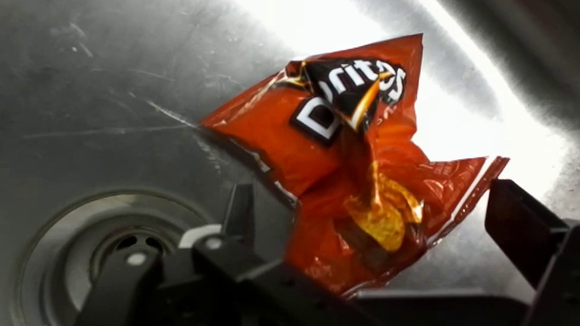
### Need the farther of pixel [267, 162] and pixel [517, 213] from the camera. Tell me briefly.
pixel [267, 162]

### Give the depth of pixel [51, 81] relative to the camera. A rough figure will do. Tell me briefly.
0.22 meters or so.

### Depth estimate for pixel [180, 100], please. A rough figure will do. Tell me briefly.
The depth is 0.23 meters.

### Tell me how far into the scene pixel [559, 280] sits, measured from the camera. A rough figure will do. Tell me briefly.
Depth: 0.09 meters.

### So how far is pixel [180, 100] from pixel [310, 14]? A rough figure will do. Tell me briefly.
I get 0.09 meters.

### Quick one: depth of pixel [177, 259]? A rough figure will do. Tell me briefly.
Somewhere near 0.12 meters.

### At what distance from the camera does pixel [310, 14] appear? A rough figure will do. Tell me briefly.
0.24 meters.

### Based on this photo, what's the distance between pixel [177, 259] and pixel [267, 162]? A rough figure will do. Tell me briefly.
About 0.11 meters.

